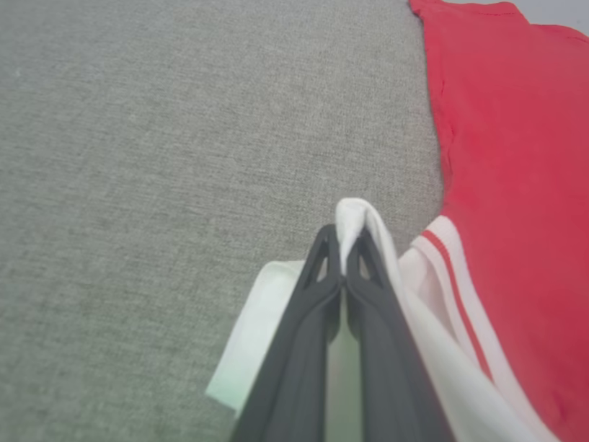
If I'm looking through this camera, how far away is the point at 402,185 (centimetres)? 15.1 centimetres
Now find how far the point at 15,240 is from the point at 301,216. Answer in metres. 0.098 metres
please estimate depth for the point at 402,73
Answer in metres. 0.205 metres
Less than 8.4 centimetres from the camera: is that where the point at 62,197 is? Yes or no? no
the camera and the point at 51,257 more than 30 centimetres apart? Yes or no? no
